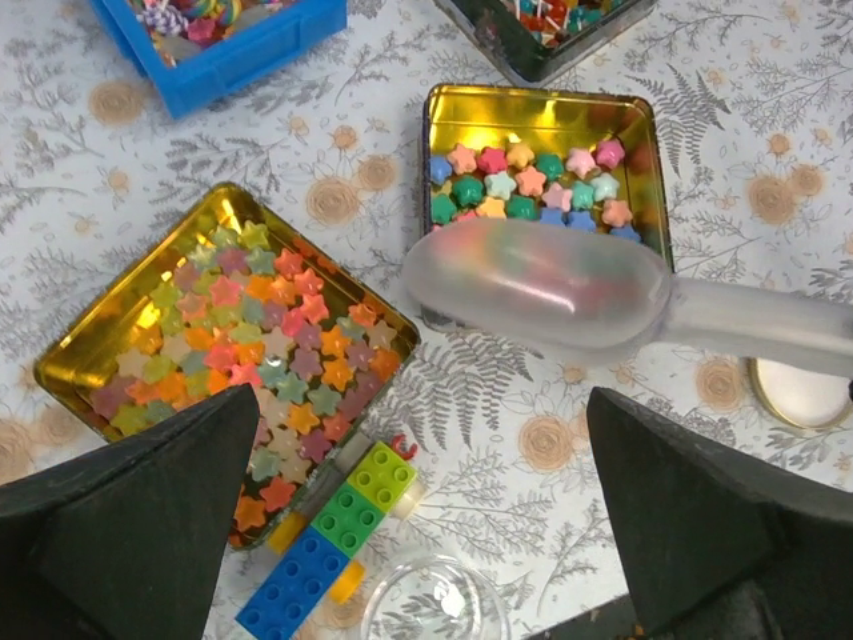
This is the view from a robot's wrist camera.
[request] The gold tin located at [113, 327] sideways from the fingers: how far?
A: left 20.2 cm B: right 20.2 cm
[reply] A
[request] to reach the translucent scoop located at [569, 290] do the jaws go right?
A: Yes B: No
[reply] A
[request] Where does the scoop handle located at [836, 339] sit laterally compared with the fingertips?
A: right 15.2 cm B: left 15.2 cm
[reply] A
